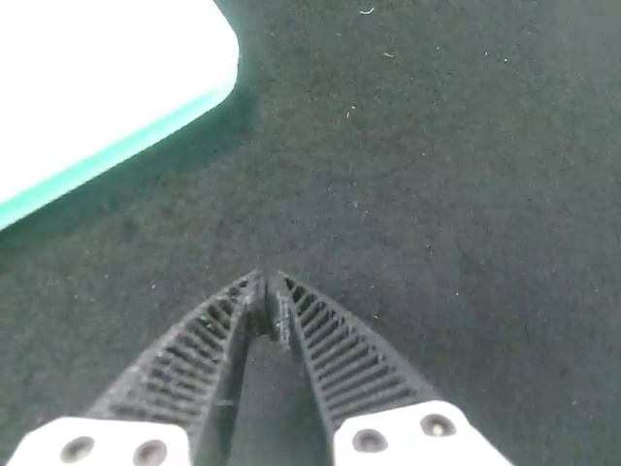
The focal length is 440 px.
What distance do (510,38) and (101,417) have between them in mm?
259

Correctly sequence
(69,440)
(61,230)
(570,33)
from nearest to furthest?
1. (69,440)
2. (61,230)
3. (570,33)

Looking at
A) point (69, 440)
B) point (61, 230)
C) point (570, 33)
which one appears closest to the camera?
point (69, 440)

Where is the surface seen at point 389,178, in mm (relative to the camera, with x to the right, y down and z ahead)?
(37, -22, 195)

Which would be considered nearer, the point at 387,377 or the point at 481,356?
the point at 387,377

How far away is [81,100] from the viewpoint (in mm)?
175

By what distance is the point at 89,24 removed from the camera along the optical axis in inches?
7.33

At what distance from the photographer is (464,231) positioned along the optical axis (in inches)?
7.57

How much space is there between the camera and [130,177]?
17.2 cm

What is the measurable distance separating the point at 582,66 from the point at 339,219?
0.176 meters

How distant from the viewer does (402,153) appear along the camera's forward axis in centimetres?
20.1

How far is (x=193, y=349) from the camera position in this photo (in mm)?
102

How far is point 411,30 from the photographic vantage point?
228mm

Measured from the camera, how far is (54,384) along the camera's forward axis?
143 millimetres

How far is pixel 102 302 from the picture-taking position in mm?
154

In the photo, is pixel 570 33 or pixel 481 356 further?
pixel 570 33

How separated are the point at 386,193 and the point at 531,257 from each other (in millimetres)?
70

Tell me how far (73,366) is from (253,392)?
0.060m

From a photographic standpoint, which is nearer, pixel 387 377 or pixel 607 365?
pixel 387 377

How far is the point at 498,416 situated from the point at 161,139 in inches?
6.73

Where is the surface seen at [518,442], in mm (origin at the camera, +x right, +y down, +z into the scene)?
(80, 80, 165)

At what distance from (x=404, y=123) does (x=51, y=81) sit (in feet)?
0.495

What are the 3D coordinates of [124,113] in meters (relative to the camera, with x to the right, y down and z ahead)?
(-0.072, -0.046, 0.177)
